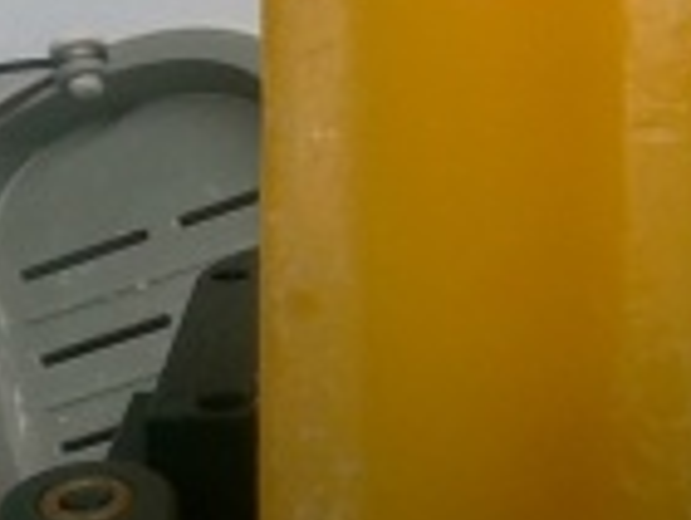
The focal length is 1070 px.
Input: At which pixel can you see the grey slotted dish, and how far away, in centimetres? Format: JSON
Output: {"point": [46, 277], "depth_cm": 19.7}
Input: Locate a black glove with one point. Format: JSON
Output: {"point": null}
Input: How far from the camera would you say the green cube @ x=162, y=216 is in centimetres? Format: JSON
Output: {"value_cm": null}
